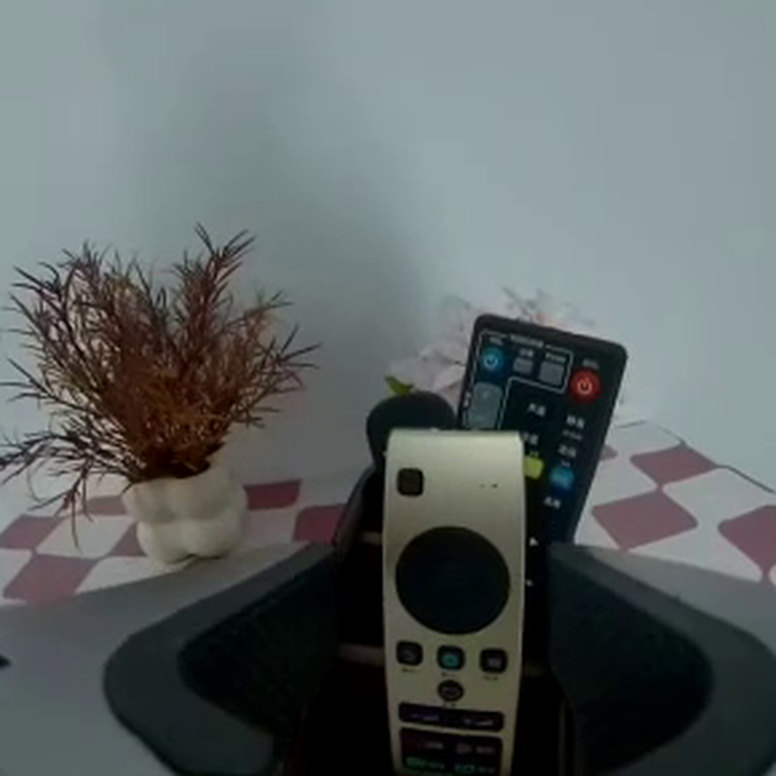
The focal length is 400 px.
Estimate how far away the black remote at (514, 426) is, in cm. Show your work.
Actual span: about 4.8 cm
Edge pixels: (458, 413), (602, 447)
Span in pixels = sqrt((602 - 458)^2 + (447 - 413)^2) = 148 px
Depth = focal length * actual span / span in pixels = 400 * 4.8 / 148 = 13.0 cm
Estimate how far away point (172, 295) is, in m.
0.34
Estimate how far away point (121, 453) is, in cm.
27.1
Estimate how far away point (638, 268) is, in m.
0.44
